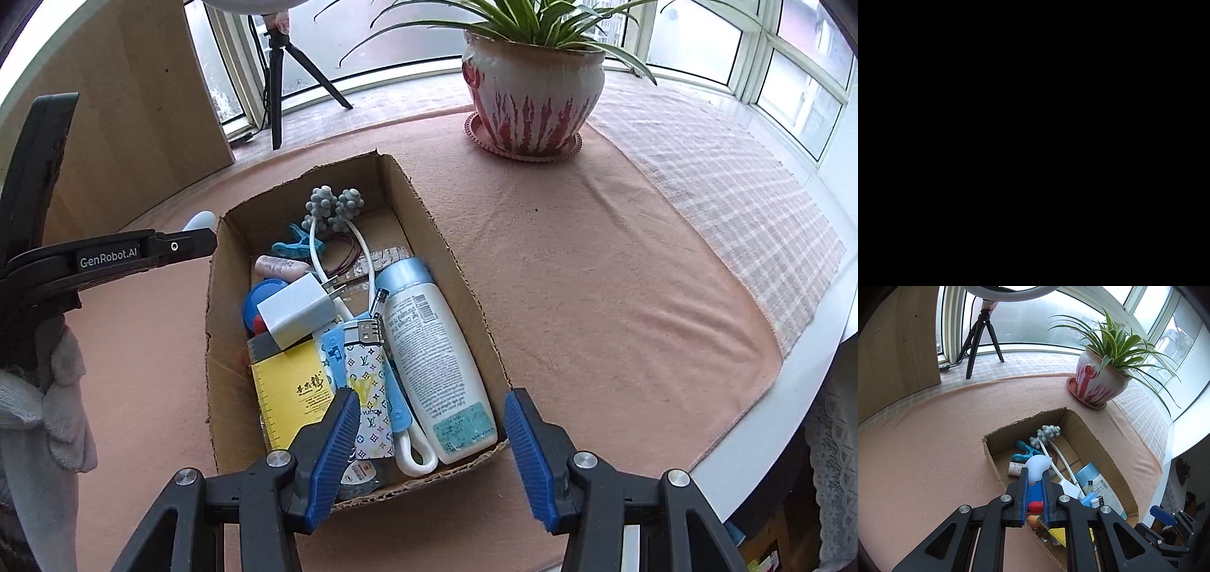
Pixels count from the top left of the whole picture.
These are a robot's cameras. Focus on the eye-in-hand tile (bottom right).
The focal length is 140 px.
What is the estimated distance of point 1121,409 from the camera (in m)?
0.44

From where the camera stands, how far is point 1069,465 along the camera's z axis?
0.25 meters

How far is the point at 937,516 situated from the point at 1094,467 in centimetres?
28.0

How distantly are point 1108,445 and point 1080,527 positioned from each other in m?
0.31

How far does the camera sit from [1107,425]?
35.2cm

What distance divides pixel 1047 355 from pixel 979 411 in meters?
0.42

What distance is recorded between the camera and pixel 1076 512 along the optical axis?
0.06 metres

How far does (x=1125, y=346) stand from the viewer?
0.654ft

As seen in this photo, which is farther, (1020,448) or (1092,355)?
(1092,355)

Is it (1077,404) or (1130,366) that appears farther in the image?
(1077,404)

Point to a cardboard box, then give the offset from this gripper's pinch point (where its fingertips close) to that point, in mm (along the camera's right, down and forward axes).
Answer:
(1104, 453), offset (123, -4, 82)

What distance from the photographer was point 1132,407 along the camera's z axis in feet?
1.61

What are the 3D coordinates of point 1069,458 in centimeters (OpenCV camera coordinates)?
(6.6, 4.3, 25.2)

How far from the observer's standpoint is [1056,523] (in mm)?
60

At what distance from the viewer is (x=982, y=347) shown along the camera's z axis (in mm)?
392

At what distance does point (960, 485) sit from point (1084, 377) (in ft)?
1.19

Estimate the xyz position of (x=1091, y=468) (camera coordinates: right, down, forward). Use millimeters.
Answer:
(100, 58, 221)

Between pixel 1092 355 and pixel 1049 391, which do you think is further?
pixel 1049 391
